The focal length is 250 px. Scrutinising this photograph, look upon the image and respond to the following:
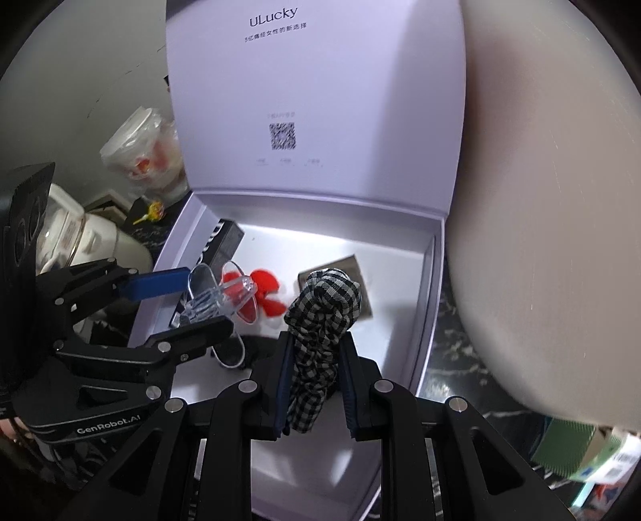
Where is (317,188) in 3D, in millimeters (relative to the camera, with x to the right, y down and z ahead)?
(1, -59, 165)

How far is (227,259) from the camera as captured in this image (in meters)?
0.230

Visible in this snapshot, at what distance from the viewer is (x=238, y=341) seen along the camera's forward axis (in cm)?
18.3

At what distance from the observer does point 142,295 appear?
14.2cm

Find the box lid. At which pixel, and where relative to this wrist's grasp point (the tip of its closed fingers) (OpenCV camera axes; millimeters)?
(317, 100), offset (-1, -140, -7)

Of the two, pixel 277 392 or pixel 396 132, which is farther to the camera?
pixel 396 132

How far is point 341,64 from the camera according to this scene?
102 millimetres

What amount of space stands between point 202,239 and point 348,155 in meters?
0.171

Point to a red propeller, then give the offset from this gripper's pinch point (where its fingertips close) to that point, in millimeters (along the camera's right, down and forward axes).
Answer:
(269,289), offset (-36, -25, 54)

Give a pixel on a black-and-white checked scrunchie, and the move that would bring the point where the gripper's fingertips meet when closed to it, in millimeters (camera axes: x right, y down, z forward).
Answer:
(321, 321), offset (1, -15, -19)

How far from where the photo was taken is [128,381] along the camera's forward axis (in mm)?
86

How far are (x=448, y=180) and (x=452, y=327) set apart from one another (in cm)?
11.2

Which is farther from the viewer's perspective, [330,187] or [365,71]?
[330,187]

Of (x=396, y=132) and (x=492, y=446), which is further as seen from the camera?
(x=396, y=132)

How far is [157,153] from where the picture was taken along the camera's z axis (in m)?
0.232

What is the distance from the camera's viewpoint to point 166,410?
0.188 ft

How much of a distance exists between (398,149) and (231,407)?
148 millimetres

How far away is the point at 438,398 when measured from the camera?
0.503 feet

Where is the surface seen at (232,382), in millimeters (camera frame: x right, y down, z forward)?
(-72, 94, 190)

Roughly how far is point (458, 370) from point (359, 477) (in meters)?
0.113
